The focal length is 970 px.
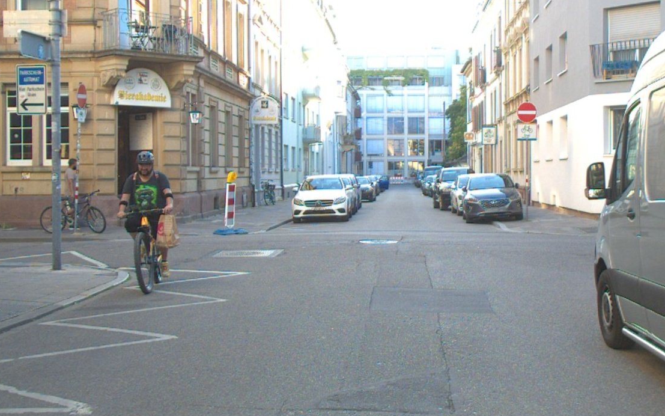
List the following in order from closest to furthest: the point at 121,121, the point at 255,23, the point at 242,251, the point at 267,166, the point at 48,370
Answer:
1. the point at 48,370
2. the point at 242,251
3. the point at 121,121
4. the point at 255,23
5. the point at 267,166

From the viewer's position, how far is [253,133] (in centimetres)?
4137

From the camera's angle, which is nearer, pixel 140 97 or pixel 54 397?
pixel 54 397

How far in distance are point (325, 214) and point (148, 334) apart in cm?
2175

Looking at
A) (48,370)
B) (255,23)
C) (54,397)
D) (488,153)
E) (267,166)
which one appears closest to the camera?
(54,397)

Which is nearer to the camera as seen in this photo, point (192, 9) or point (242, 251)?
point (242, 251)

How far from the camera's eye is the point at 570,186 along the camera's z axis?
30.7 m

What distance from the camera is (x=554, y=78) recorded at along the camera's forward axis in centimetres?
3380

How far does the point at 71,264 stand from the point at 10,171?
36.0 feet

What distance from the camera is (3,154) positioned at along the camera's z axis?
87.2 feet

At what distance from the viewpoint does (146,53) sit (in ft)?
85.0

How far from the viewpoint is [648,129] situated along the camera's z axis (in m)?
7.31

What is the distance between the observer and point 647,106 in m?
7.26

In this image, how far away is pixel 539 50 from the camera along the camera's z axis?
3724 cm

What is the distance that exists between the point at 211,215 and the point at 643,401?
2630 cm

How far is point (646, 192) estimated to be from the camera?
8102 millimetres

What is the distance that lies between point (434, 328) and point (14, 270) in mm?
8488

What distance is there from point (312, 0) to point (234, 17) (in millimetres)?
29149

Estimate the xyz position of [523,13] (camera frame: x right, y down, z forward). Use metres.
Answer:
(8.48, -8.23, 42.48)

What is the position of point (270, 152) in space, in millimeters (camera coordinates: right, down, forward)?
(-3072, -2611, 48067)

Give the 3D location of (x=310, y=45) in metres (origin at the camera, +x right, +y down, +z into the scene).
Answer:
(-1.42, -10.01, 62.48)

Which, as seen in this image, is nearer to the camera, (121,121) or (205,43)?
(121,121)

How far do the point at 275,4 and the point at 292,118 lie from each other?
8.07 meters
